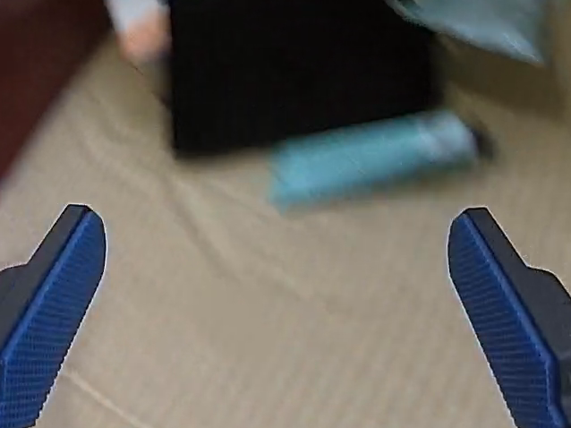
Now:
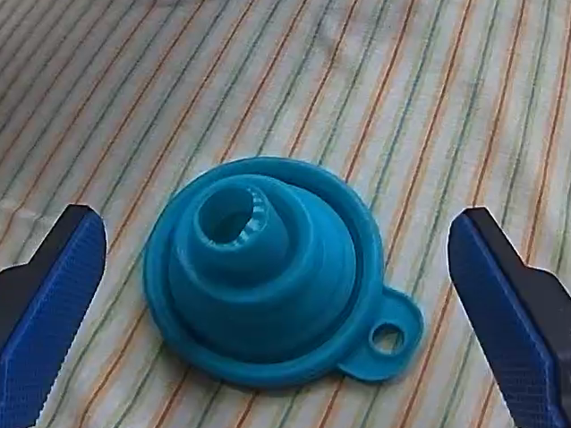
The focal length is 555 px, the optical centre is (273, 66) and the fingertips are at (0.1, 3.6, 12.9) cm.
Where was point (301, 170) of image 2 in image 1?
out of view
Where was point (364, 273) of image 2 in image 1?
out of view
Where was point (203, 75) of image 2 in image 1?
[385, 375]
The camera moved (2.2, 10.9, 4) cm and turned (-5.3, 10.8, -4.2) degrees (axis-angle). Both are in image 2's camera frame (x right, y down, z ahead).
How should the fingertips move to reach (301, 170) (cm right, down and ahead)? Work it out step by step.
Match in image 1: out of view, so can't triangulate
Estimated depth ≈ 14.5 cm
Right of the camera = (x - centre x) * depth / focal length = (301 - 273) * 14.5 / 555 = 0.7 cm
Down from the camera = (y - centre y) * depth / focal length = (170 - 66) * 14.5 / 555 = 2.7 cm
Offset = (right, down, depth) - fingertips = (0.7, 2.7, 14.5) - (0.1, 3.6, 12.9) = (0.6, -0.9, 1.6) cm
Between the fingers? no
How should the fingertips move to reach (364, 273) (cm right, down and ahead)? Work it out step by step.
Match in image 1: out of view, so can't triangulate
Estimated depth ≈ 12.8 cm
Right of the camera ≈ 2.2 cm
Down from the camera ≈ 5.1 cm
Offset = (right, down, depth) - fingertips = (2.2, 5.1, 12.8) - (0.1, 3.6, 12.9) = (2.1, 1.5, -0.1) cm
Between the fingers? maybe
